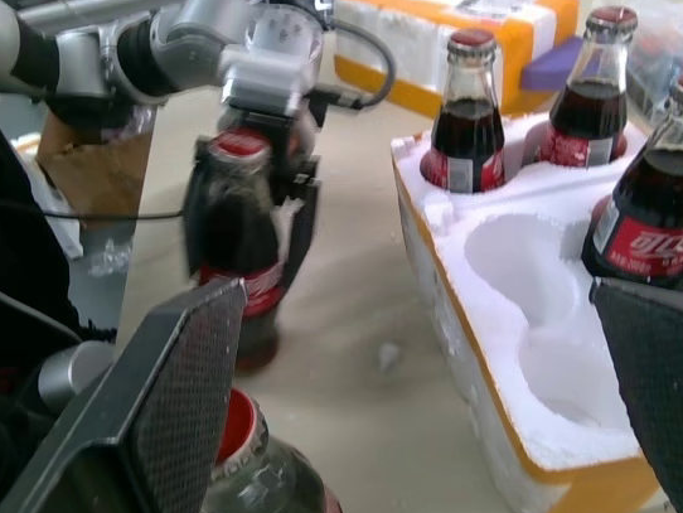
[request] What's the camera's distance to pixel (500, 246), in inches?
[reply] 11.7 in.
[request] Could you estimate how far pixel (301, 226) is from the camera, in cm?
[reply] 31.7 cm.
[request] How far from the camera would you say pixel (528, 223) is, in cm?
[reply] 29.7 cm.
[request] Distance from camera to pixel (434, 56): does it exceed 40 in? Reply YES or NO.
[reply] NO.
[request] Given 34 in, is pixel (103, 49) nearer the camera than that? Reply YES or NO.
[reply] YES.
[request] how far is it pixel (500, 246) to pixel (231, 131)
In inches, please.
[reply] 6.7 in.
